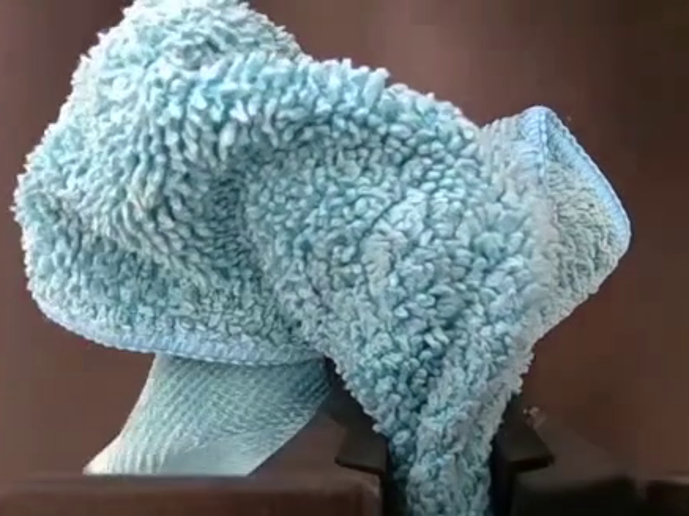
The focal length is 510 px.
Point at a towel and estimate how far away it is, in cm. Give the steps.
Location: (281, 220)
Opposite edges: (19, 184), (528, 362)
Span in pixels = sqrt((528 - 19)^2 + (362 - 184)^2) = 539 px
True span ≈ 9.2 cm
Distance = focal length * true span / span in pixels = 510 * 9.2 / 539 = 8.7 cm
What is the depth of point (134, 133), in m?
0.080
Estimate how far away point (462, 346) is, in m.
0.074
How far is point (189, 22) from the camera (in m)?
0.085
